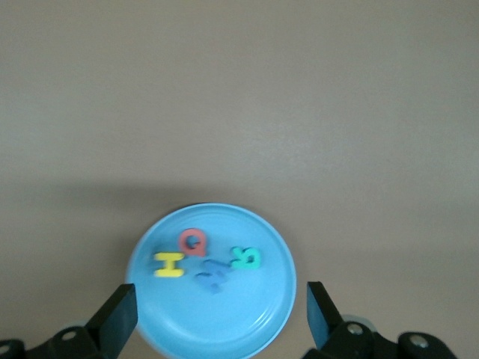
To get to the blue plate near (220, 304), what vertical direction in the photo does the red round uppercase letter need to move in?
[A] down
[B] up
[A]
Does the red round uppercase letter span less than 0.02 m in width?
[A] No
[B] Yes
[A]
